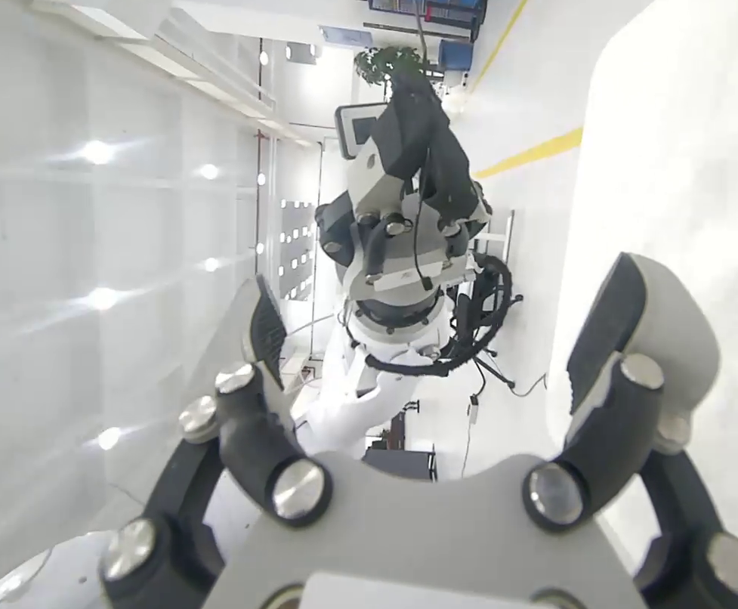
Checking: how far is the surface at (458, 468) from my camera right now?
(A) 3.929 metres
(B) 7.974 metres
(A) 3.929 metres
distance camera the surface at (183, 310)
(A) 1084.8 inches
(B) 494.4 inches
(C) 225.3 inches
(C) 225.3 inches
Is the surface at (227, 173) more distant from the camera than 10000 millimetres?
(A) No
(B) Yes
(A) No
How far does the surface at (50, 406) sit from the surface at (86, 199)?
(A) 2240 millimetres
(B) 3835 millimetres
(A) 2240 millimetres
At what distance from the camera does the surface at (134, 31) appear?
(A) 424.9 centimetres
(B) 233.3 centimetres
(A) 424.9 centimetres
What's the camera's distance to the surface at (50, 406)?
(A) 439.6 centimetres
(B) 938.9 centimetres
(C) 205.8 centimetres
(A) 439.6 centimetres
